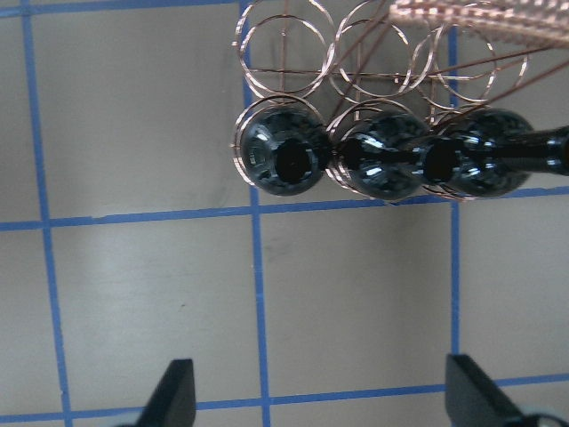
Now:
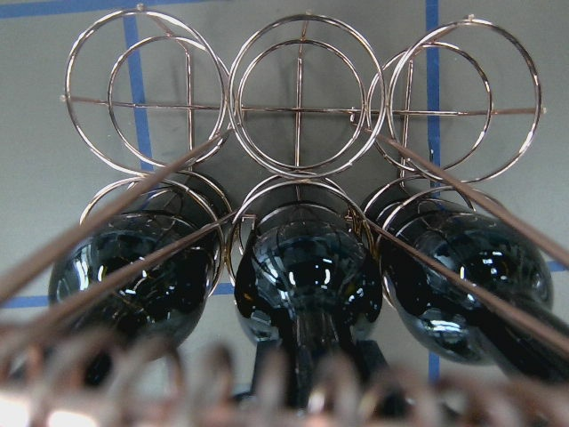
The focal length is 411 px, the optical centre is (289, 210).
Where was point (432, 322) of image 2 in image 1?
[469, 169]
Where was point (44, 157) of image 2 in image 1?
[177, 107]
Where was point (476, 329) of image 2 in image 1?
[497, 159]
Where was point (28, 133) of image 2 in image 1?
[166, 90]
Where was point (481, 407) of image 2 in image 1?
on the gripper
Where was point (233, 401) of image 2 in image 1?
on the gripper
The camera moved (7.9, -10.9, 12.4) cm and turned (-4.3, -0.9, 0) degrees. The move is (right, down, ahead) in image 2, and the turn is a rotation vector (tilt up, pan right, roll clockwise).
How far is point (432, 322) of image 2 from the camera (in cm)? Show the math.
Same point in image 1: (469, 169)
Lens distortion: small
Without the rotation = (469, 169) rotated by (4.3, 0.9, 0) degrees = (479, 137)
Shift in y = 137 - 322 = -185 px
Pixels from centre = 137 - 210 = -73 px
Depth = (focal length · move down - pixels from centre · move ahead) / shift = (411 · (-10.9) - (-73) · 12.4) / (-185) = (-4479.9 - (-905.2)) / (-185) = -3574.7 / (-185) = 19.3 cm
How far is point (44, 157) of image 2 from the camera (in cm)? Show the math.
Same point in image 1: (177, 107)
Lens distortion: small
Without the rotation = (177, 107) rotated by (4.3, 0.9, 0) degrees = (182, 74)
Shift in x = 182 - 44 = 138 px
Pixels from centre = 182 - 289 = -107 px
Depth = (focal length · move right - pixels from centre · move ahead) / shift = (411 · 7.9 - (-107) · 12.4) / 138 = (3246.9 - (-1326.8)) / 138 = 4573.7 / 138 = 33.1 cm
